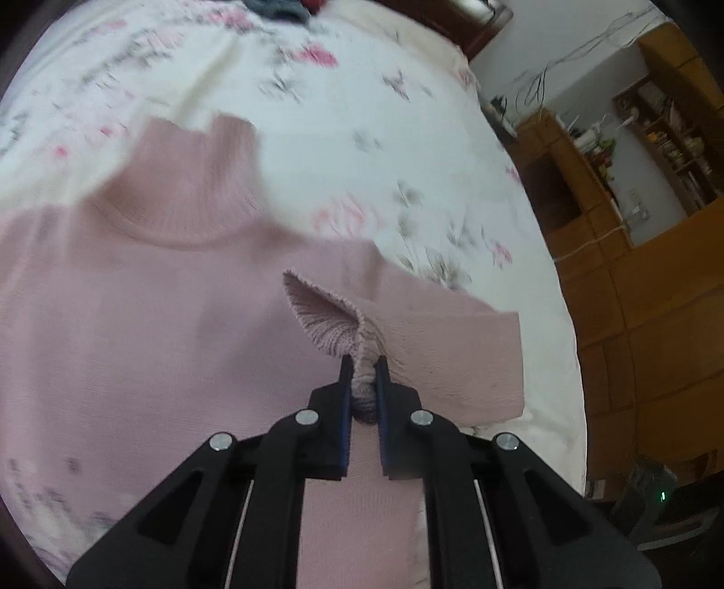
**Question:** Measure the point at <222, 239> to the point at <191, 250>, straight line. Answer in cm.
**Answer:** about 2.9 cm

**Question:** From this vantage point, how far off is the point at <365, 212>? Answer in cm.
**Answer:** about 28.5 cm

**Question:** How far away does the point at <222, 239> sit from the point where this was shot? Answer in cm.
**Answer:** about 20.4 cm

